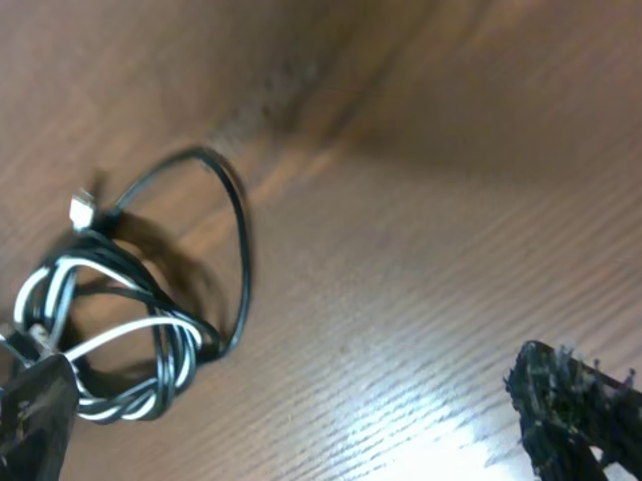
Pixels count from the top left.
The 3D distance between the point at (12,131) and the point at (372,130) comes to 0.23m.
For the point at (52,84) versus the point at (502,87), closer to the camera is the point at (502,87).
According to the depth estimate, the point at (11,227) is 0.26m from the camera.
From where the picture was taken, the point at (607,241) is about 0.20m away.
